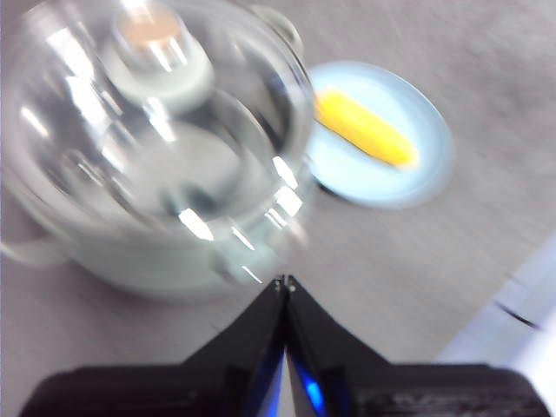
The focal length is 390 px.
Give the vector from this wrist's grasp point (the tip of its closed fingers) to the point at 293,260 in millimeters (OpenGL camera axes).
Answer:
(9, -26, -277)

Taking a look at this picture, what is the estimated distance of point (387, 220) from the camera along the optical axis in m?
0.443

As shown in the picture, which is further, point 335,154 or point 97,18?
point 335,154

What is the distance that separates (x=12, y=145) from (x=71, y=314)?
0.164 metres

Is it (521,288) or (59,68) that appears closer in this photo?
(59,68)

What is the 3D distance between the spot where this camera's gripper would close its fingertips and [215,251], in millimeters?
158

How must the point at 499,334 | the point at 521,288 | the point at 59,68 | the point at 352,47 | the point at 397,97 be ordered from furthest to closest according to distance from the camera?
the point at 352,47 > the point at 397,97 > the point at 521,288 > the point at 499,334 > the point at 59,68

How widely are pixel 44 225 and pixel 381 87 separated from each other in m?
0.421

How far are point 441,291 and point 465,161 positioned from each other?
0.588 ft

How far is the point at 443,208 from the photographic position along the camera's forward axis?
458 mm

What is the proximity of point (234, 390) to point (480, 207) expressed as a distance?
470mm

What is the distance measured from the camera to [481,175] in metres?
0.487

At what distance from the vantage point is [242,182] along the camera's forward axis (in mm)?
403

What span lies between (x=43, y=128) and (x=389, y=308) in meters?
0.347

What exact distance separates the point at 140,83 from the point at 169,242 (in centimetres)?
11.2

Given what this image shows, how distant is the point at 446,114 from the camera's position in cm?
52.8

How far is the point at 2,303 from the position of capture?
35.8 cm

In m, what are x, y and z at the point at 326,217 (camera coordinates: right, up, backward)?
(0.046, -0.010, -0.436)

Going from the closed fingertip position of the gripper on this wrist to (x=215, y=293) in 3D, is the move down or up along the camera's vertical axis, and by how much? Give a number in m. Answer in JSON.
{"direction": "down", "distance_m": 0.055}

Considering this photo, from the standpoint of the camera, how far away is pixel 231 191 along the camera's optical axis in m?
0.400

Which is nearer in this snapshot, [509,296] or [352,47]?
[509,296]

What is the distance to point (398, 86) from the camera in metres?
0.518

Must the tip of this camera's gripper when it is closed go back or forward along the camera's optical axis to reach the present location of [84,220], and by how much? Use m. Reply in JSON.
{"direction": "forward", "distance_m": 0.128}

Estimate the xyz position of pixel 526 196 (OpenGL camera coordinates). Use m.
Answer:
(0.293, 0.015, -0.480)

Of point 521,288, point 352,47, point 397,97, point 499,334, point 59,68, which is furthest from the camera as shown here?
point 352,47

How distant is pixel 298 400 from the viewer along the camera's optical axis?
10.0cm

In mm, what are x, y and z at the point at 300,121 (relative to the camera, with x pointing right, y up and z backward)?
(13, 73, -325)
